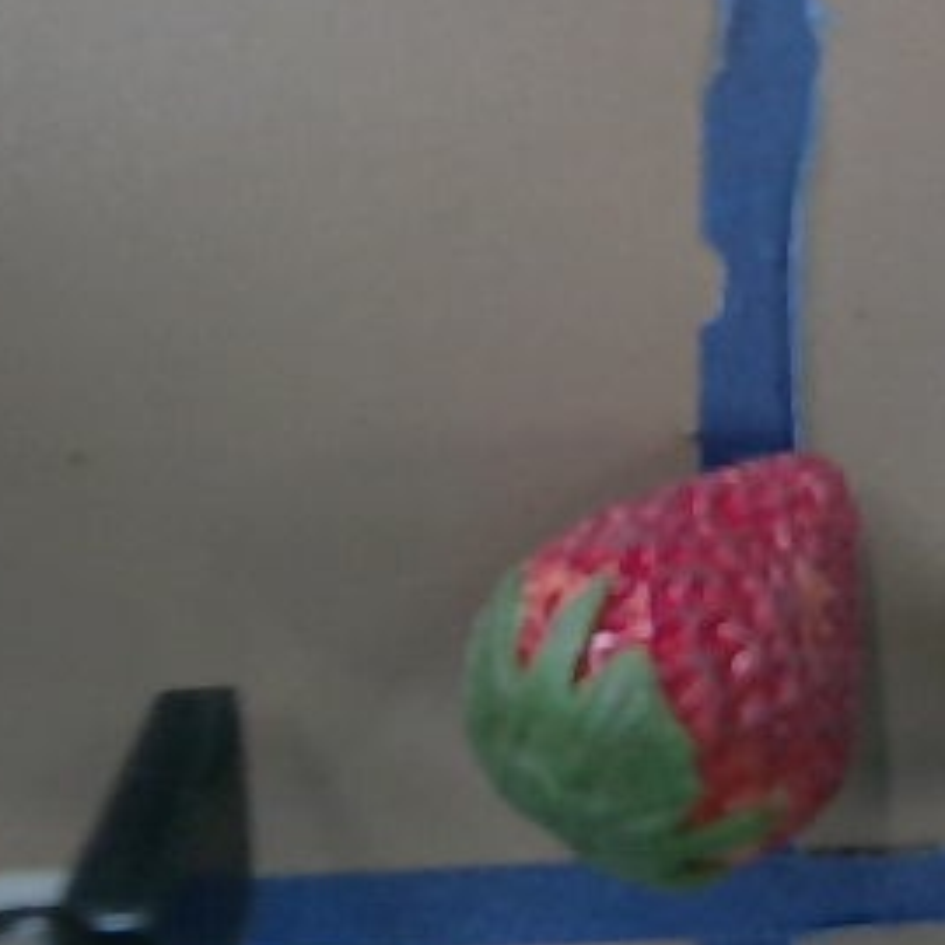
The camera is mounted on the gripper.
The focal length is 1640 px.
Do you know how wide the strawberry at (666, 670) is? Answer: 3.5 cm
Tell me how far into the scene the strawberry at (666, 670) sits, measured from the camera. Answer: 13.0 cm
